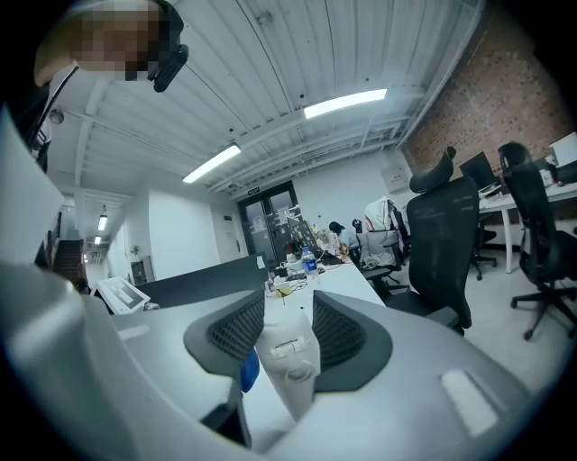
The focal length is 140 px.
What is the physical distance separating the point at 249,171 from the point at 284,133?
45.23 inches

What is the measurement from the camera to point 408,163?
8.327 ft

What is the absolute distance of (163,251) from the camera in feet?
5.722

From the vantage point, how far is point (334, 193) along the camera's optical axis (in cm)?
329.1

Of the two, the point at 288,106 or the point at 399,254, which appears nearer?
the point at 399,254

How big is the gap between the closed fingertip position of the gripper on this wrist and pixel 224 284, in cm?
53.8

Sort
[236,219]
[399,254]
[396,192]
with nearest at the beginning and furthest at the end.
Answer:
[399,254], [396,192], [236,219]

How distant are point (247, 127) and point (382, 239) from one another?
2.489 metres

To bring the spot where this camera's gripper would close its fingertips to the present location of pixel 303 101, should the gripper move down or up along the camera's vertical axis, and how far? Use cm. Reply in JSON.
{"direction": "up", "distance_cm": 187.0}

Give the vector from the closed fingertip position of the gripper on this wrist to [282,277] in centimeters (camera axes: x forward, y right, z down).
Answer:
(86.3, -3.5, 33.4)

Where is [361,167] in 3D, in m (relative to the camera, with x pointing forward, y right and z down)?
(3.071, 1.857, -1.454)

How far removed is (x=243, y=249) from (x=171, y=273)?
227.7cm

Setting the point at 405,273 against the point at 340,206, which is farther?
the point at 340,206

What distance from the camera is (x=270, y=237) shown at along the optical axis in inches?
154.14

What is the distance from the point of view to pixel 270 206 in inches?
155.53

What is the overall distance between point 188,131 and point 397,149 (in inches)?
175.76

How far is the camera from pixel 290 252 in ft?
4.247

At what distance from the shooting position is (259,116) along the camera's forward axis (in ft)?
5.612

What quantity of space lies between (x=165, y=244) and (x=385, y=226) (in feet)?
10.560

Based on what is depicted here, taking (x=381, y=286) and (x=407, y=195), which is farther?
(x=407, y=195)

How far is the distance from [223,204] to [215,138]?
2.009m

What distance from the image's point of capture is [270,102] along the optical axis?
1.508 m

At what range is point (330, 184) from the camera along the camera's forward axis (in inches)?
130.89

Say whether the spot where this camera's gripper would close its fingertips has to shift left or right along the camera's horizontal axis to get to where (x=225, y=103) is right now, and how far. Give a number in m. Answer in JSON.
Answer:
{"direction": "left", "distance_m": 0.797}

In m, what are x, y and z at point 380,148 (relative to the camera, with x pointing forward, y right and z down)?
(2.837, 2.334, -1.973)

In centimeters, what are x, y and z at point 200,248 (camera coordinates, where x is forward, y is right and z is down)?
(250.2, -179.3, 48.3)

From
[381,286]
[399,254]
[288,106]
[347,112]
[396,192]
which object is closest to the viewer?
[381,286]
